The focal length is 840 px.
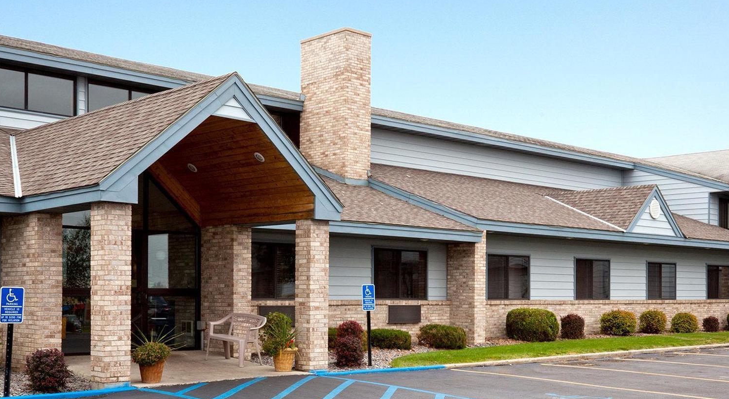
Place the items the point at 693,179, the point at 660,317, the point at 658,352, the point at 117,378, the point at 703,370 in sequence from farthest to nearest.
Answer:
the point at 693,179, the point at 660,317, the point at 658,352, the point at 703,370, the point at 117,378

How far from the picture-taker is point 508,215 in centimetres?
2424

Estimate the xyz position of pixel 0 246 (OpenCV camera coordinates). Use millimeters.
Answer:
(-6970, 906, 16342)

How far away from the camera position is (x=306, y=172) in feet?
52.2

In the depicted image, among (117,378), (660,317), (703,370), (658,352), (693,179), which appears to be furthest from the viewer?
(693,179)

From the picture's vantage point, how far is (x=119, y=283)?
44.1 feet

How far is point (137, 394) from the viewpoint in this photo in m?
13.1

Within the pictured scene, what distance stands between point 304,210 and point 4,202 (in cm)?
536

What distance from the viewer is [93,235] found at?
13506 millimetres

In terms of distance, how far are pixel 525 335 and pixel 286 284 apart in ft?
24.5

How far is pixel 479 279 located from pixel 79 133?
1152 cm

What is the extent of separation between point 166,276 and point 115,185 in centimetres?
635

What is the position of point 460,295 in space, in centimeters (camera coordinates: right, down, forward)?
(269, 268, 2330)

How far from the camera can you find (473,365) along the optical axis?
1839cm

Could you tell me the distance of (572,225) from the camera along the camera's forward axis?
25.2 meters

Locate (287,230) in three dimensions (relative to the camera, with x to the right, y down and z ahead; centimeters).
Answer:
(-187, 77, 2058)

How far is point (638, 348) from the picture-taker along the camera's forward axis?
74.1ft

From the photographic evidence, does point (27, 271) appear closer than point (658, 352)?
Yes

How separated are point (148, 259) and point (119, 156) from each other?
5.84 meters

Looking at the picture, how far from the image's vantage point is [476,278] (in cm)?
2285

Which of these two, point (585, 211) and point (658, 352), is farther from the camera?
point (585, 211)

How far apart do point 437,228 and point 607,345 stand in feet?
19.8

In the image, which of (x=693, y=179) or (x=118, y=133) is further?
(x=693, y=179)
